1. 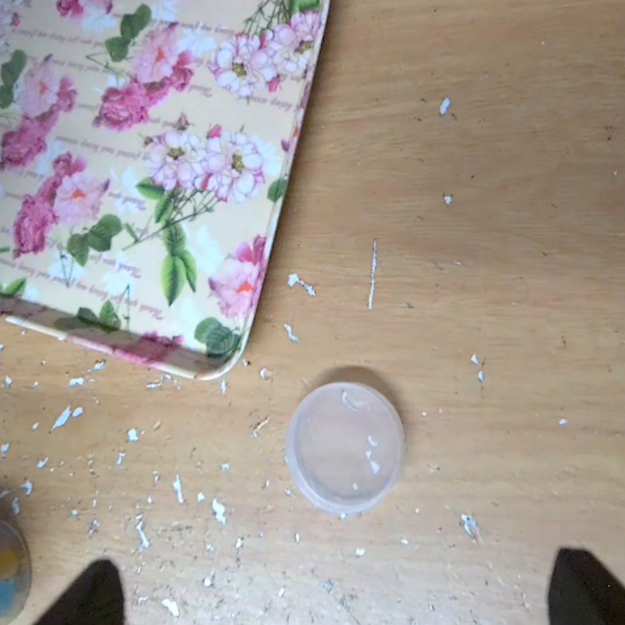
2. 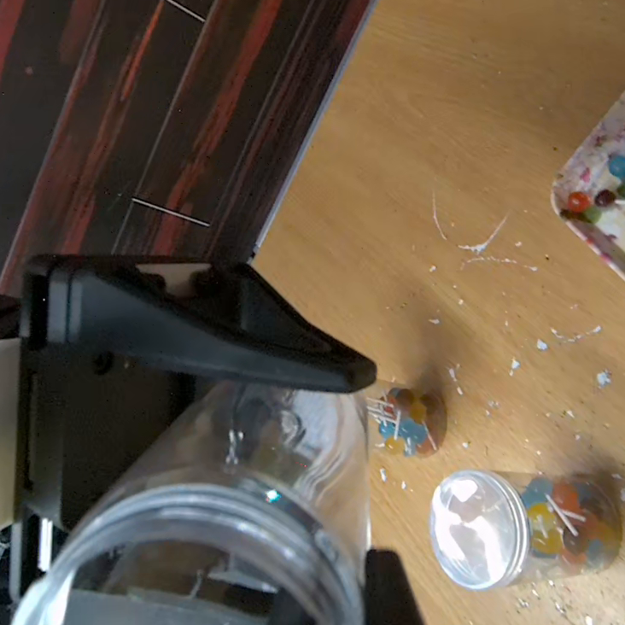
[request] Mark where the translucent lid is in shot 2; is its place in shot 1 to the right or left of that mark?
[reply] left
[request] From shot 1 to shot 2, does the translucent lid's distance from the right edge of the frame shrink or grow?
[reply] shrink
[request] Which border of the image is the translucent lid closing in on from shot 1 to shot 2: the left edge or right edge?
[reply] right edge
